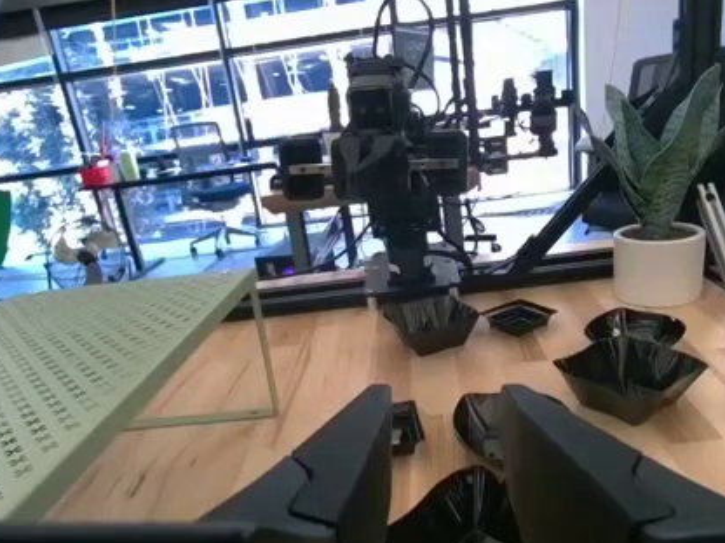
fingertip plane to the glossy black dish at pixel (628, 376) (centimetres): 30.4
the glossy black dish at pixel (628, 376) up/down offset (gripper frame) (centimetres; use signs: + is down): 14.1
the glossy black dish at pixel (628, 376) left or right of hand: right
